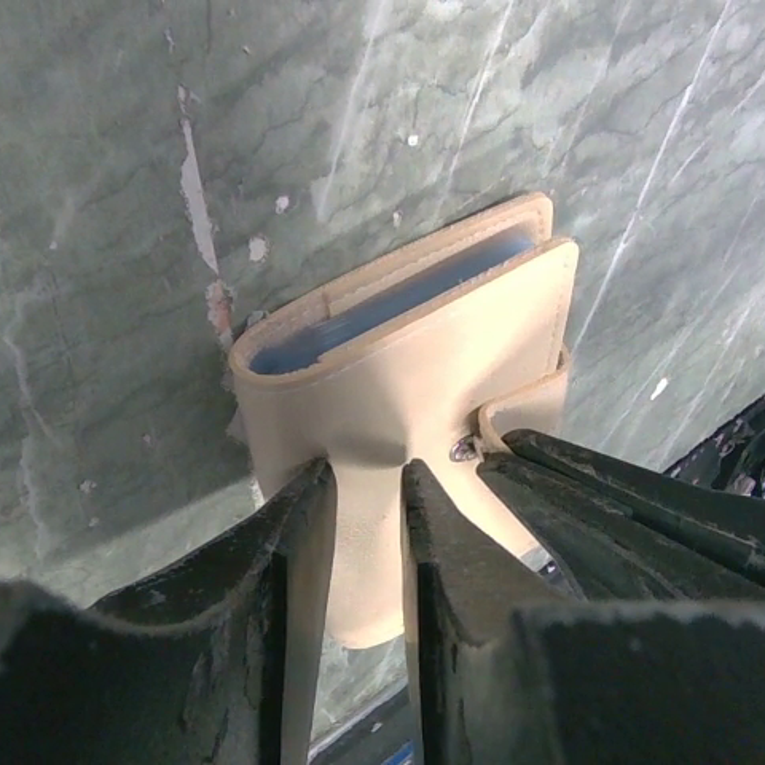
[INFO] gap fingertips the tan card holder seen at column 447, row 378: 26 mm
